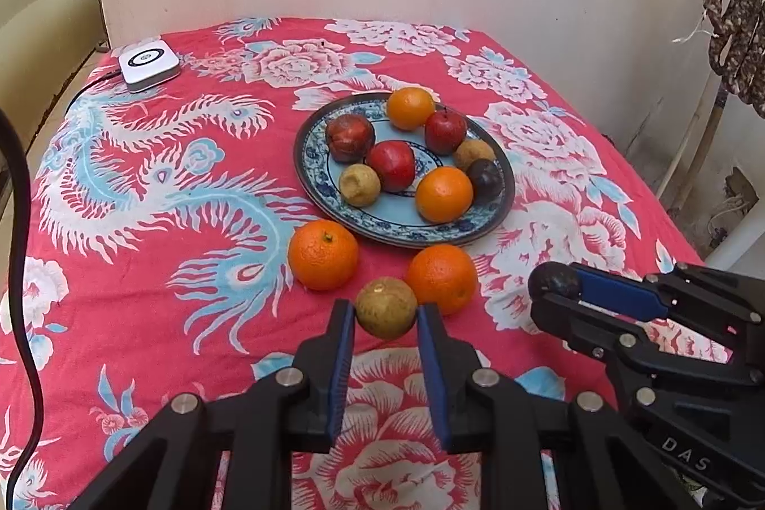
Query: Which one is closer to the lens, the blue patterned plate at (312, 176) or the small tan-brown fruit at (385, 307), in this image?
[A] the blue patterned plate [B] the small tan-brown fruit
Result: [B] the small tan-brown fruit
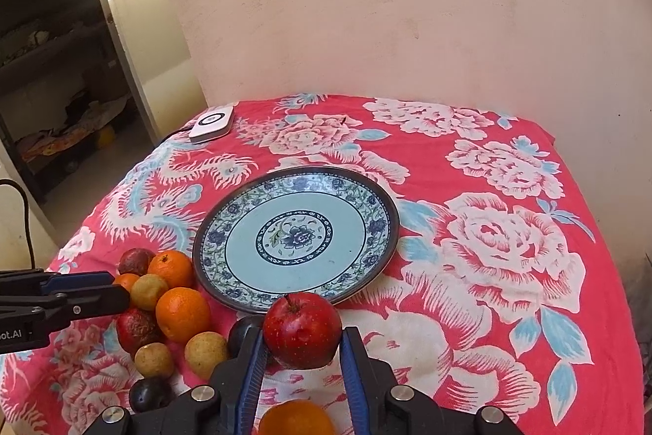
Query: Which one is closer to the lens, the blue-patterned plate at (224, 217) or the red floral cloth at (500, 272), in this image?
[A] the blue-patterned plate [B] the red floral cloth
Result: [B] the red floral cloth
